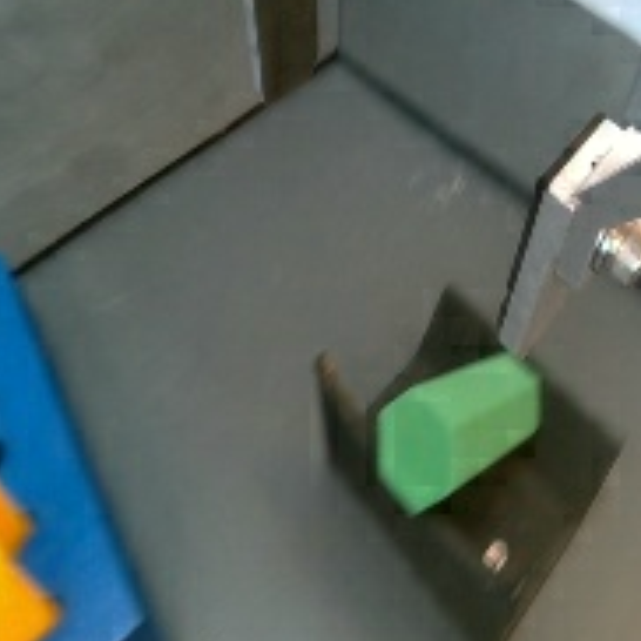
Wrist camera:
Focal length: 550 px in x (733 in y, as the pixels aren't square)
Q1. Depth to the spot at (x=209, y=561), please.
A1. 0.306 m.

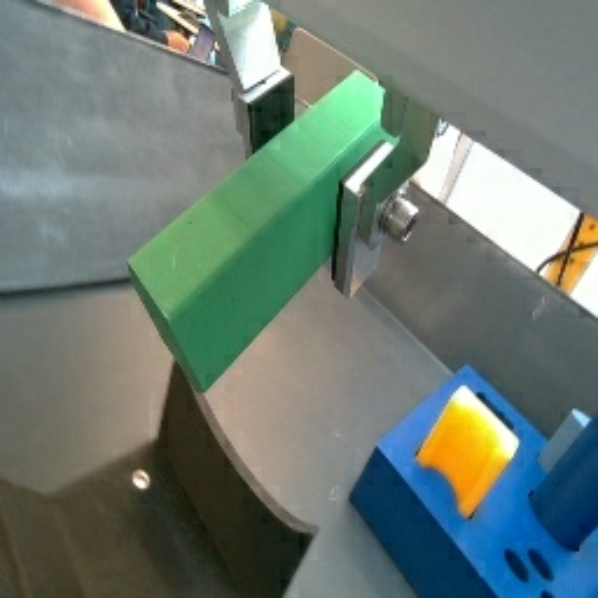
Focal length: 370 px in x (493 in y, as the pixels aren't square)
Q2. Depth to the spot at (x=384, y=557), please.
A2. 0.280 m.

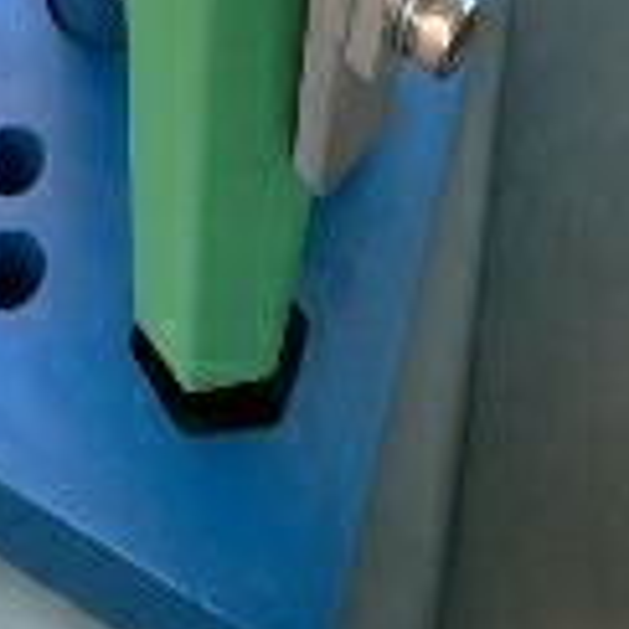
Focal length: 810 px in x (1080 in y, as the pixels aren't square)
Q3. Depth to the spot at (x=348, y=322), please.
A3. 0.207 m.

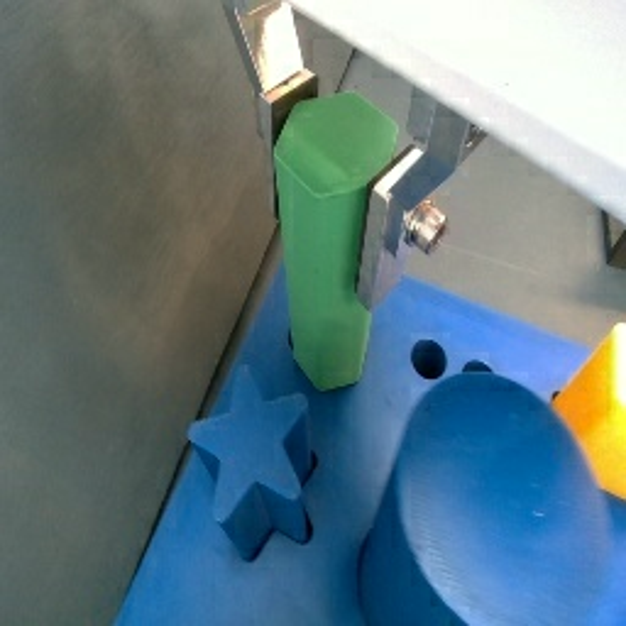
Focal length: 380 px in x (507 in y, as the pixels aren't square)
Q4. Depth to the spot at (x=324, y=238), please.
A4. 0.127 m.

